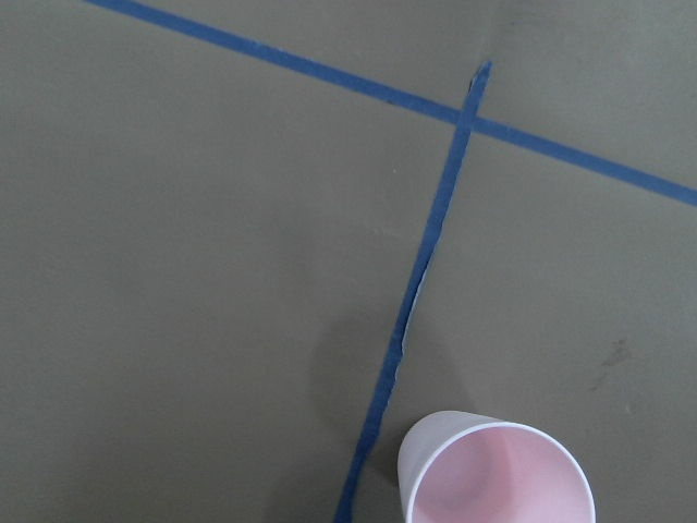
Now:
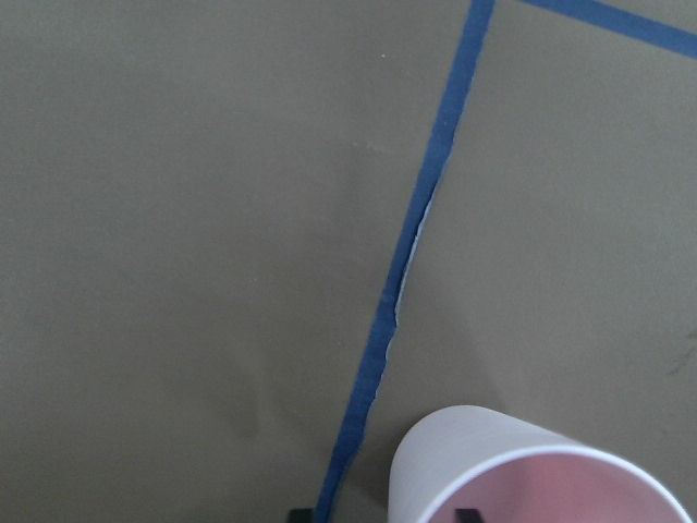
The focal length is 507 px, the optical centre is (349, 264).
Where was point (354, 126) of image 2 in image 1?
[374, 218]
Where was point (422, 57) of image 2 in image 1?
[420, 172]
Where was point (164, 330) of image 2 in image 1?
[242, 356]
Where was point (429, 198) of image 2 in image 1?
[425, 268]
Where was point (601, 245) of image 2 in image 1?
[542, 301]
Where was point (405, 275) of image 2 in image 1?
[408, 320]
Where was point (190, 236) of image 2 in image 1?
[261, 292]
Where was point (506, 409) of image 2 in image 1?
[478, 414]
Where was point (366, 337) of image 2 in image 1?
[381, 363]
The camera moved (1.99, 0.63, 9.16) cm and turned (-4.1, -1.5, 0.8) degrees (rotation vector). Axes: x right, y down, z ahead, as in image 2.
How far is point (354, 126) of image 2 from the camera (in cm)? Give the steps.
Same point in image 1: (374, 218)
Lens distortion: small
With the camera's turn undone = (374, 218) rotated by (4.1, 1.5, -0.8) degrees = (387, 181)
Parallax in y = 181 - 126 = 55 px
Pixels from centre = 181 - 264 = -83 px
Depth = (focal length * move down - pixels from centre * move ahead) / parallax = (507 * 0.63 - (-83) * 9.16) / 55 = (319.41 - (-760.28)) / 55 = 1079.69 / 55 = 19.6 cm
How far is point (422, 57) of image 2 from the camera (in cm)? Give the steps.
Same point in image 1: (420, 172)
Lens distortion: small
With the camera's turn undone = (420, 172) rotated by (4.1, 1.5, -0.8) degrees = (433, 132)
Parallax in y = 132 - 57 = 75 px
Pixels from centre = 132 - 264 = -132 px
Depth = (focal length * move down - pixels from centre * move ahead) / parallax = (507 * 0.63 - (-132) * 9.16) / 75 = (319.41 - (-1209.12)) / 75 = 1528.53 / 75 = 20.4 cm
